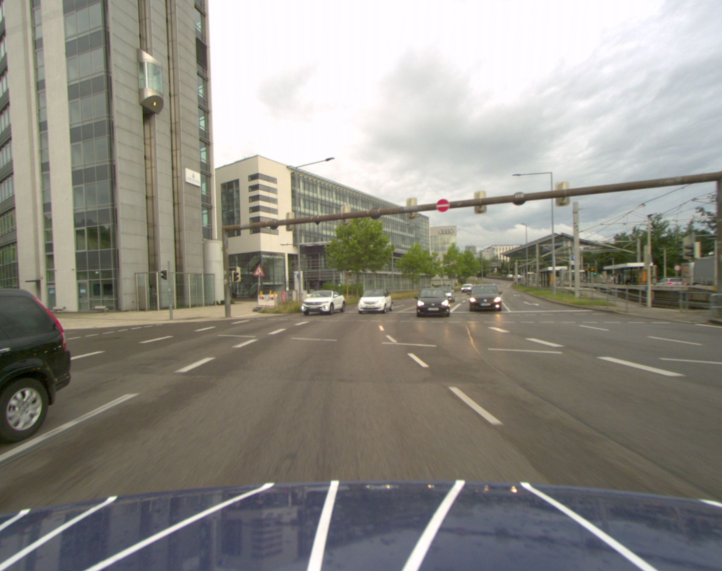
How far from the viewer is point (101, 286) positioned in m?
28.3

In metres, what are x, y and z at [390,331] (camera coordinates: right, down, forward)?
(1.00, 1.68, 13.49)

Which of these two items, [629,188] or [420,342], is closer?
[420,342]

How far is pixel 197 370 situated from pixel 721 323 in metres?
16.2

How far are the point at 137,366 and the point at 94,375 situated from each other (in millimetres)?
946

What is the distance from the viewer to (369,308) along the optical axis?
23.2 m

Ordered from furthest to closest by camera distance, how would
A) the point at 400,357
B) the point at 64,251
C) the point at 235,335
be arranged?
the point at 64,251, the point at 235,335, the point at 400,357

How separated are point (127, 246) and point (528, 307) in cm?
2869

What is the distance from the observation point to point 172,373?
24.4 feet

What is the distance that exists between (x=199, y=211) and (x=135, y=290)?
35.8 ft

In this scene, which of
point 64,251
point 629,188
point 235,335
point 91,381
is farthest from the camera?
point 64,251

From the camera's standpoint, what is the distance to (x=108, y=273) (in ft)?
105

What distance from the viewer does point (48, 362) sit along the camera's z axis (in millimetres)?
4174

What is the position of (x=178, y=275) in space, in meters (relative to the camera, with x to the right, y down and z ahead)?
(-17.54, -0.97, 34.23)

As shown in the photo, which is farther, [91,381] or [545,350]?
[545,350]

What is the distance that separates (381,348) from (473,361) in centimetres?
260

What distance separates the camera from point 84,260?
2887 cm

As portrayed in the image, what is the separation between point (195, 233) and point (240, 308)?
10.4m

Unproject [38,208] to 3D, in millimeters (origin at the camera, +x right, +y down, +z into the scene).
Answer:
(-27891, -6633, 30232)

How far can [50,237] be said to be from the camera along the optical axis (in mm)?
30811

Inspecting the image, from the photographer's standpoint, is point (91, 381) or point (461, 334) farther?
point (461, 334)

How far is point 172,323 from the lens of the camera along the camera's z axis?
18.4 m

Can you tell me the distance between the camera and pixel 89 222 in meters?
28.6
